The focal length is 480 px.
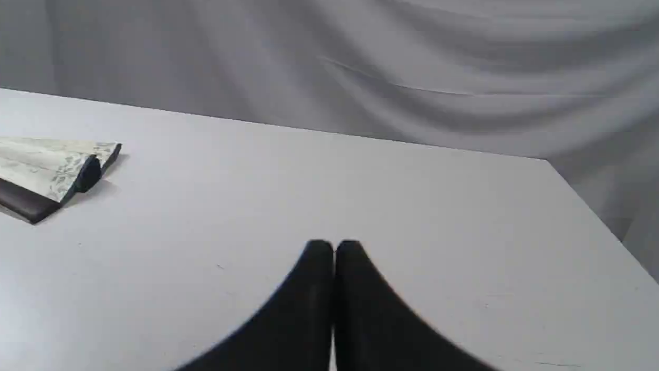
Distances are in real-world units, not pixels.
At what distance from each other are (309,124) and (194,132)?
36.99 inches

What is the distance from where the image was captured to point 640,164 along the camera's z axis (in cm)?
170.1

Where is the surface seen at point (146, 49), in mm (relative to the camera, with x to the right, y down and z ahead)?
(-536, -399, 1387)

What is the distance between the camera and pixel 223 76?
4.744 feet

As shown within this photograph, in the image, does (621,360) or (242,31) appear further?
(242,31)

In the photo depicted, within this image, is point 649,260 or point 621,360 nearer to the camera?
point 621,360

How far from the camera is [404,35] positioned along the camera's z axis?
1.415 m

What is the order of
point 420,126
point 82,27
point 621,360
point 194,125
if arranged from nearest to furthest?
1. point 621,360
2. point 194,125
3. point 82,27
4. point 420,126

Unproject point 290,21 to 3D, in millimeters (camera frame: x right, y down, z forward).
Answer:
(-115, -478, 1370)

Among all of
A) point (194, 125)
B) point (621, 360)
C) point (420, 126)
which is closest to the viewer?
point (621, 360)

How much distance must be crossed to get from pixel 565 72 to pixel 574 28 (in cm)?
13.8

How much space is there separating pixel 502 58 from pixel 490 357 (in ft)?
4.205

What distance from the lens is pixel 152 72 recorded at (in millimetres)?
1427

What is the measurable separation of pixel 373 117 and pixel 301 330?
1.505 m

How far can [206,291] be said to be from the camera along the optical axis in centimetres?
39.6

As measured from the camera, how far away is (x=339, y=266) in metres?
0.101

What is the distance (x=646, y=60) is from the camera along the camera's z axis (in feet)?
4.886

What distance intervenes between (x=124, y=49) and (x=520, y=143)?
4.290 feet

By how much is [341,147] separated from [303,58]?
85.1 cm

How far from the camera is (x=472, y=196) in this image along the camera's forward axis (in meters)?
0.591

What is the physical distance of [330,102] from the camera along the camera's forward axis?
4.972ft

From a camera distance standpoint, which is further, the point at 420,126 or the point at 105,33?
the point at 420,126

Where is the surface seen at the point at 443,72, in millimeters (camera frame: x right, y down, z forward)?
(360, -357, 1484)
